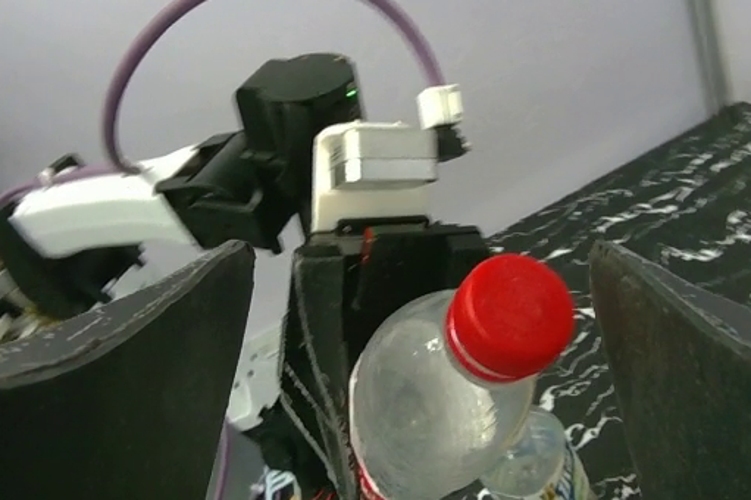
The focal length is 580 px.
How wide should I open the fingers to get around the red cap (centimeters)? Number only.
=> 4
